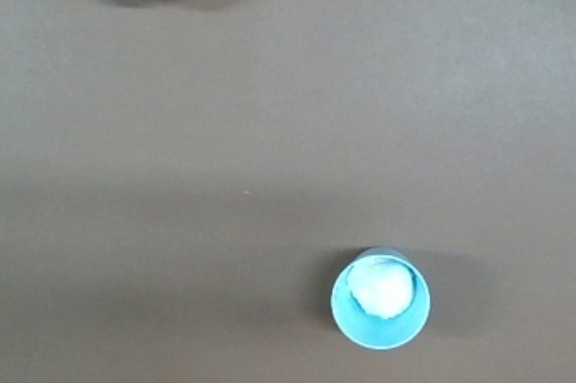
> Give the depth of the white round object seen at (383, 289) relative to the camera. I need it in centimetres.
~56.8 cm
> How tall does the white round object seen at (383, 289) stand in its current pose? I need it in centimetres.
~2.3 cm
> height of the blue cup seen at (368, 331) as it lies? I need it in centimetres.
~7.0 cm
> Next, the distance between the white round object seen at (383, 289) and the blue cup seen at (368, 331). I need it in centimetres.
~4.5 cm
